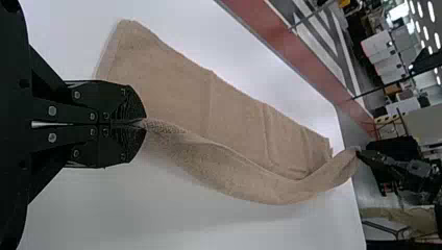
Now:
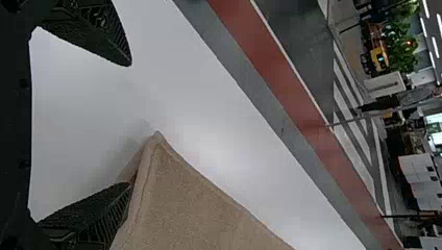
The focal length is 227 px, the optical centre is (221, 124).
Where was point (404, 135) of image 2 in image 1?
[364, 19]
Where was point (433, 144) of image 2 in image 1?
[390, 21]
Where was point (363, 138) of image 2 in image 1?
[326, 32]
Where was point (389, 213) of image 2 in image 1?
[358, 93]
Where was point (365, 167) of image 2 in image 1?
[332, 59]
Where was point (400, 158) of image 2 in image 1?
[363, 42]
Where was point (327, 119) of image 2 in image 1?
[288, 21]
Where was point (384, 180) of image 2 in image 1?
[351, 67]
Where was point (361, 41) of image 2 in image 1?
out of view
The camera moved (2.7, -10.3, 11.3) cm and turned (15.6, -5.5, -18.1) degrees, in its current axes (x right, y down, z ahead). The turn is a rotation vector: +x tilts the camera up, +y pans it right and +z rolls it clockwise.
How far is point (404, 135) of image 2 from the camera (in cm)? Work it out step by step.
Match in image 1: (364, 19)
Lens distortion: small
Corrected for the turn = (364, 19) rotated by (-15.6, 5.5, 18.1) degrees = (403, 133)
Disparity in y = 133 - 135 = -2 px, too small to triangulate
Depth ≈ 797.3 cm
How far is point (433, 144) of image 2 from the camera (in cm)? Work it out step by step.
Match in image 1: (390, 21)
Lens distortion: small
Corrected for the turn = (390, 21) rotated by (-15.6, 5.5, 18.1) degrees = (431, 143)
Disparity in x = 431 - 433 = -2 px, too small to triangulate
Depth ≈ 816.0 cm
